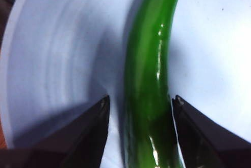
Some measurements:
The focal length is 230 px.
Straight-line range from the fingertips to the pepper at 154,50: 3.2 centimeters.
